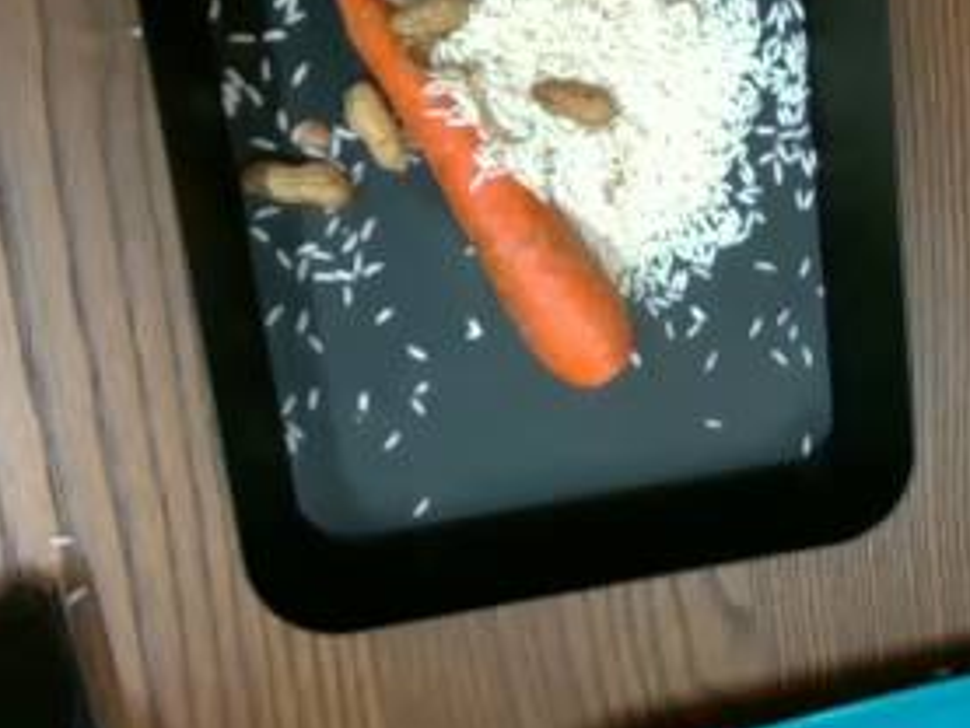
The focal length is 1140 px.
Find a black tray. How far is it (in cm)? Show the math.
Position in the image: (551, 488)
Endpoints: (165, 131), (889, 83)
Size in the image = sqrt((889 - 165)^2 + (131 - 83)^2) = 726 px
Actual size ≈ 20.5 cm
Distance from the camera = focal length * actual size / size in the image = 1140 * 20.5 / 726 = 32.2 cm
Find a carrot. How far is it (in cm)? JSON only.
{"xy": [558, 295], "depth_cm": 31.1}
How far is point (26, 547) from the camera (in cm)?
32.3
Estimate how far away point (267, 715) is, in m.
0.345
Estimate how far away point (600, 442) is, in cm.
34.5
